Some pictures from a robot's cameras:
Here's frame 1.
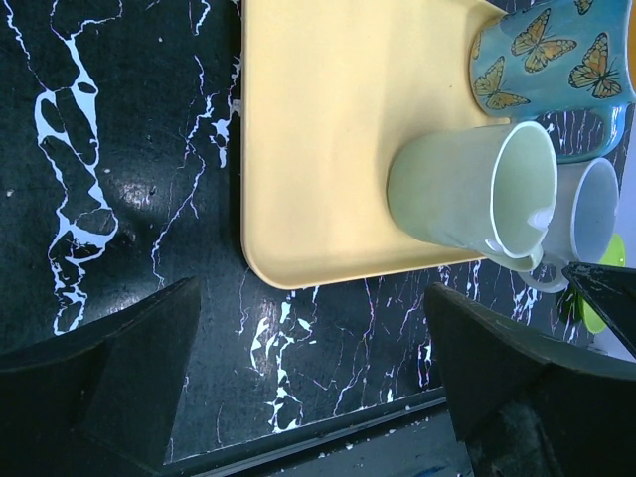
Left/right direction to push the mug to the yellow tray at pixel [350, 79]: left.
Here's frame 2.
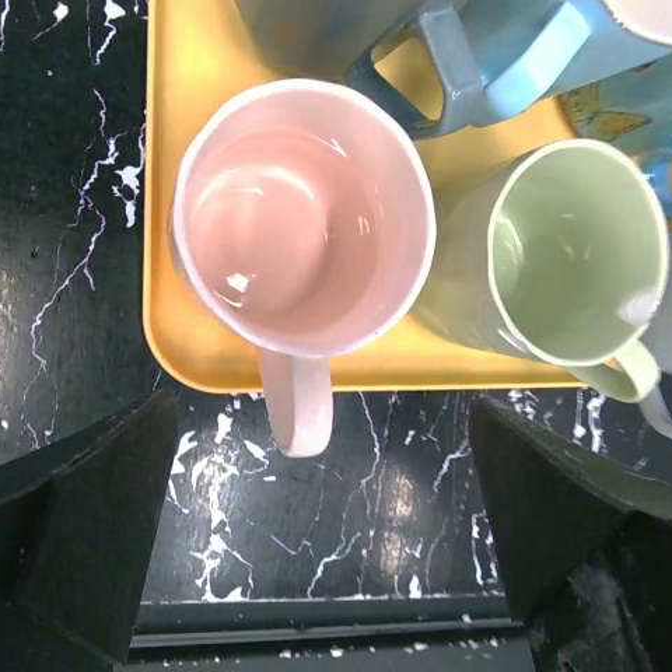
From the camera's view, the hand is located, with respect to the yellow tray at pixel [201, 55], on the right.
